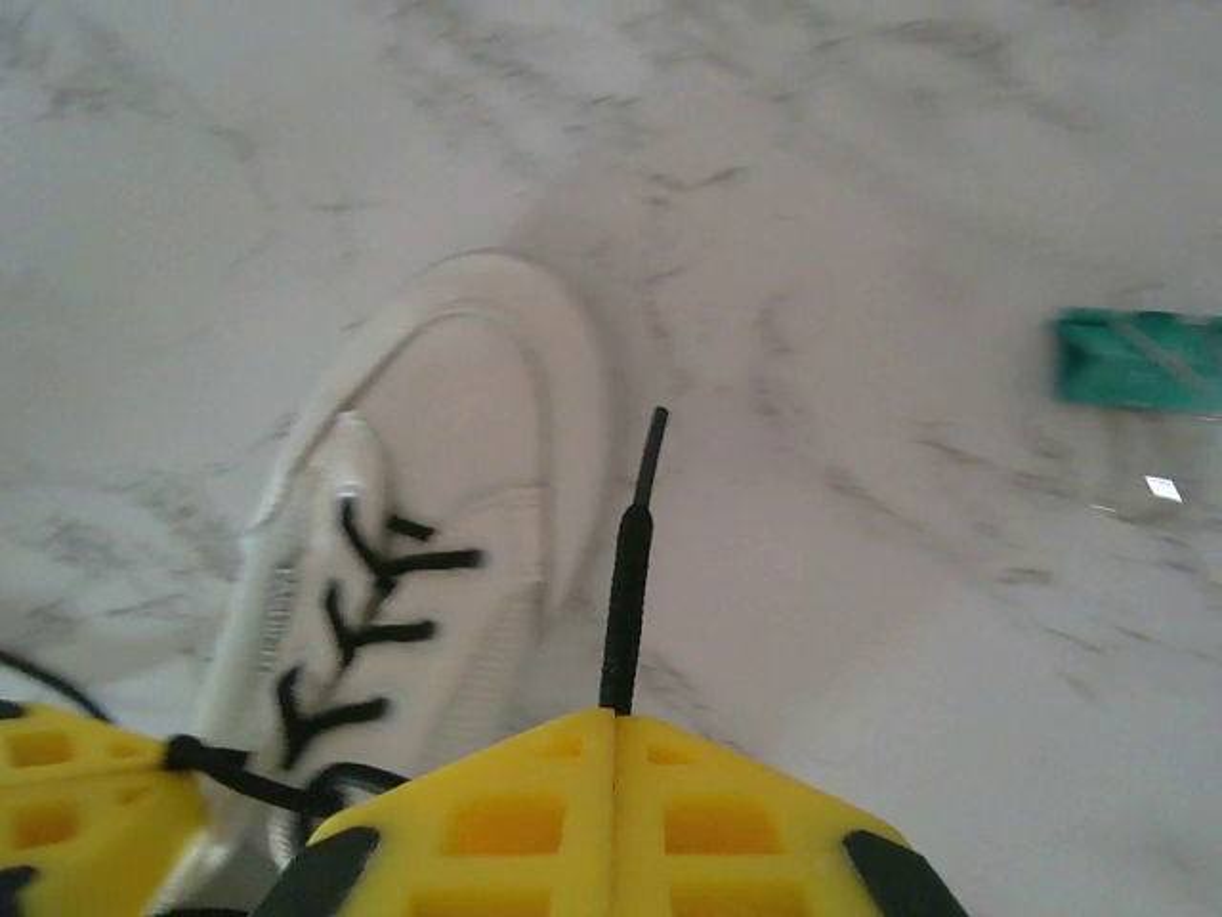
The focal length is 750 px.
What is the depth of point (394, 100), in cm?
24.2
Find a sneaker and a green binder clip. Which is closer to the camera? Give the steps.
Sneaker: at (417, 539), depth ≈ 17.6 cm
Green binder clip: at (1156, 362), depth ≈ 19.9 cm
Comparison: 17.6 < 19.9
Answer: sneaker
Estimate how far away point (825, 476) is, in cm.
22.1
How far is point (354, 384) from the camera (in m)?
0.191
